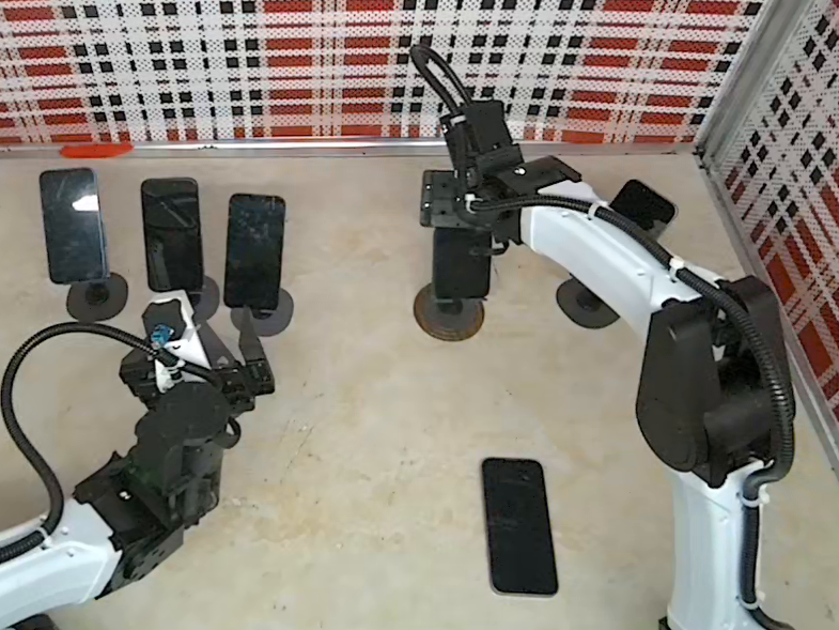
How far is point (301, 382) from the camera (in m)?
0.973
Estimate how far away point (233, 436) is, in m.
0.614
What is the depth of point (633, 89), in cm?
120.3
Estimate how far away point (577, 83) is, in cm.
120.7
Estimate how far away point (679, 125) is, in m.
1.242
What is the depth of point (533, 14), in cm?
111.2
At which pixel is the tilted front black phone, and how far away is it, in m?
(521, 547), 0.843 m
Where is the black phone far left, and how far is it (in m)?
(63, 189), 0.994 m
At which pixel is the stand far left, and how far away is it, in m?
(98, 301), 1.041 m
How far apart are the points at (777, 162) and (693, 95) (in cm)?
16.1
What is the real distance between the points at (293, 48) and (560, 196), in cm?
57.4
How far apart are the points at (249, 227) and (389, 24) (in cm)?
37.4
